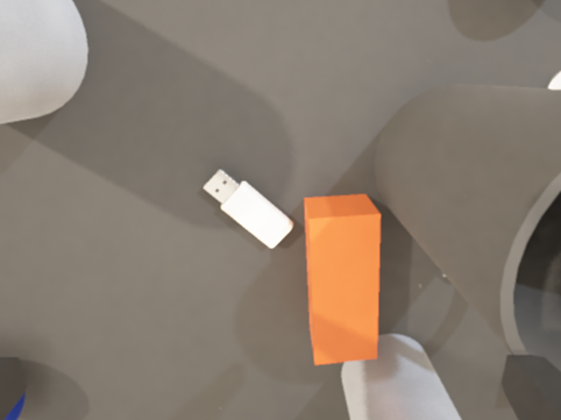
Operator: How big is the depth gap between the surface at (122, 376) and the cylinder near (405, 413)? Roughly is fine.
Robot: 5 centimeters
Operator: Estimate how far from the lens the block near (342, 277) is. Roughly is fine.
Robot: 17 centimeters
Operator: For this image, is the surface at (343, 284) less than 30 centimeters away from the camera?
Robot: Yes
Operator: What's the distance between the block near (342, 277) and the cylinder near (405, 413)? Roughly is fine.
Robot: 7 centimeters
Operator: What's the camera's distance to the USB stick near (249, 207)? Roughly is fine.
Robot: 17 centimeters
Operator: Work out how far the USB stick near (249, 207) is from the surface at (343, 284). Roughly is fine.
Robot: 6 centimeters
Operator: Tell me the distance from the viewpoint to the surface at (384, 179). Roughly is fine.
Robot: 16 centimeters
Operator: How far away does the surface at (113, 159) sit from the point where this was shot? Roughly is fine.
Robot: 18 centimeters
